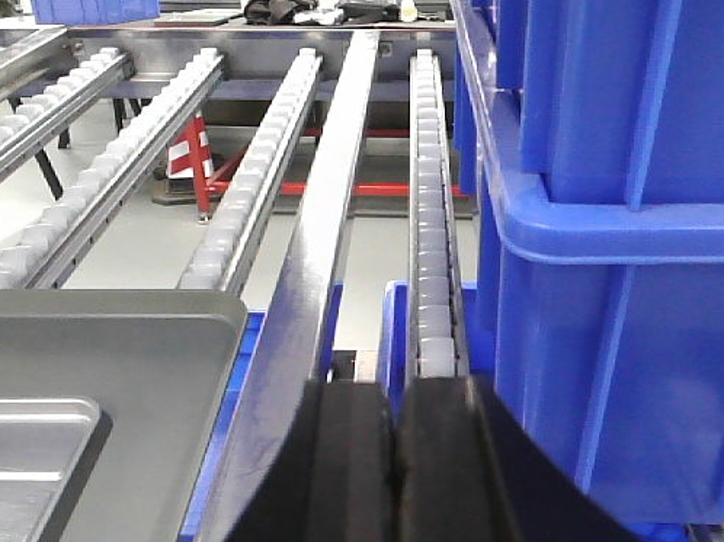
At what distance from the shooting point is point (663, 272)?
9.96 inches

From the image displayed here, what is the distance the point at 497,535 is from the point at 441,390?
0.096ft

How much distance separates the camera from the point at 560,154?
0.24 meters

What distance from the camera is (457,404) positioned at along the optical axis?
10.0 centimetres

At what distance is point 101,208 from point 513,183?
573 mm

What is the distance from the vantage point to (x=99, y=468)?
0.36 m

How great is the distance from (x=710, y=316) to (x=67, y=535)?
280 mm

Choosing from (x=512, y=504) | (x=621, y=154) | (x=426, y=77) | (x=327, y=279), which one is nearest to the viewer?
(x=512, y=504)

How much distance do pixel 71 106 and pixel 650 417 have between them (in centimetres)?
102.3

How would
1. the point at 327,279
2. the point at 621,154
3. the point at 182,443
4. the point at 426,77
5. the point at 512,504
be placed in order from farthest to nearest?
the point at 426,77 > the point at 327,279 > the point at 182,443 > the point at 621,154 > the point at 512,504

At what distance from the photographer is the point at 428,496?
8.4 centimetres

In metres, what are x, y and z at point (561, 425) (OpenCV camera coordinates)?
(0.081, 0.063, 0.295)

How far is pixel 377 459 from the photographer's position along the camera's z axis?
0.300 ft

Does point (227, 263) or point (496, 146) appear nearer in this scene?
point (496, 146)

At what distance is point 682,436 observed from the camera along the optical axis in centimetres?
29.4

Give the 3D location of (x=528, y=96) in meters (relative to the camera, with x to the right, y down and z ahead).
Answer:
(0.058, -0.061, 0.248)

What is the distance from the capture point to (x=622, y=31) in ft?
0.70

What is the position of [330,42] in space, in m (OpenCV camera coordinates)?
(-0.057, -0.413, 1.282)

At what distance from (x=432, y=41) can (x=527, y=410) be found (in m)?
1.10

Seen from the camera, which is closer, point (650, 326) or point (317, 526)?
point (317, 526)

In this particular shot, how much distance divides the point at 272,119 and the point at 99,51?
1.751ft

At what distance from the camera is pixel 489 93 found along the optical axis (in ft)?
1.09

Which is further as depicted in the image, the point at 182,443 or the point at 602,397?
the point at 182,443
